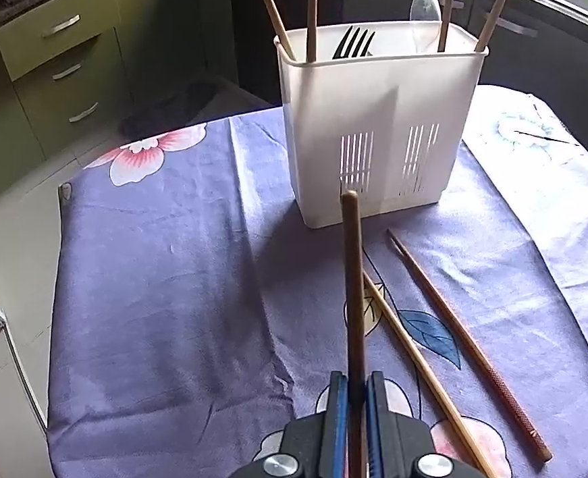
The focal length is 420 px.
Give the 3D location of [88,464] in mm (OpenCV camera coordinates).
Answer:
(-154, 153, 240)

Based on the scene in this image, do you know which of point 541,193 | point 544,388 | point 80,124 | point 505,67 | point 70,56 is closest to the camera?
point 544,388

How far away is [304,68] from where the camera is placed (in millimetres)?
240

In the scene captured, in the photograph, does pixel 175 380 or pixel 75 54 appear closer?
pixel 175 380

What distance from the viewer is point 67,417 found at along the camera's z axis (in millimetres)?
263

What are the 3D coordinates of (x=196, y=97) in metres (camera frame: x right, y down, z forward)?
(-0.481, -0.680, 1.883)

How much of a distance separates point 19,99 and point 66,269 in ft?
4.770

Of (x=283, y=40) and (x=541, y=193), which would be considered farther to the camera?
(x=541, y=193)

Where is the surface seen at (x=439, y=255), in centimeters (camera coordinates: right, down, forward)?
(12.2, 1.3, 33.5)

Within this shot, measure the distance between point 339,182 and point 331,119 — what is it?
0.205 ft

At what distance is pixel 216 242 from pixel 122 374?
0.138m

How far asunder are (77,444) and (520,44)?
3.214 ft

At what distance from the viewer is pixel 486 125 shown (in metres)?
0.458

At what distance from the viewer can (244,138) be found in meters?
0.456

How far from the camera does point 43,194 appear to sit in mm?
1590

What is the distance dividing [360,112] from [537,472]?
0.276 metres

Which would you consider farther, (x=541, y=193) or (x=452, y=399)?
(x=541, y=193)

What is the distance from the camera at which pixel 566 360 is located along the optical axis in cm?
26.0

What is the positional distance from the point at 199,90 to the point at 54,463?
1.916m

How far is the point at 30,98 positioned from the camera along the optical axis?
1.371 metres

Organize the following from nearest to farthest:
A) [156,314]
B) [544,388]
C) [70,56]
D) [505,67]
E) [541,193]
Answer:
1. [544,388]
2. [156,314]
3. [541,193]
4. [505,67]
5. [70,56]

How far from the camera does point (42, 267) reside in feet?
4.365

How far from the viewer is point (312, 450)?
3.34 inches
